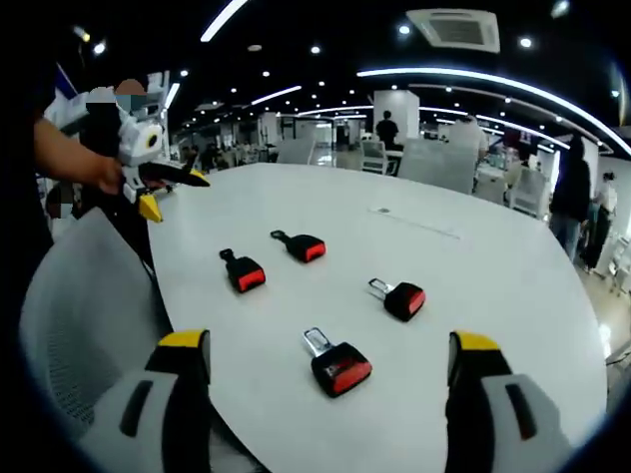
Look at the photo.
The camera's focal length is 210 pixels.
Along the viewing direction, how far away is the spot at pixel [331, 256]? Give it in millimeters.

~402 mm

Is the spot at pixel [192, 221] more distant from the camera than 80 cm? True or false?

false

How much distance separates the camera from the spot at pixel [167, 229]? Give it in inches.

~22.1 in

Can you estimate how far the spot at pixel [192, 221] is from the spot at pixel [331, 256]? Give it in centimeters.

~48.9 cm

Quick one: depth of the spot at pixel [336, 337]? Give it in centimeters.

~23.5 cm

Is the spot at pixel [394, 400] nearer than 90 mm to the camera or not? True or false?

false

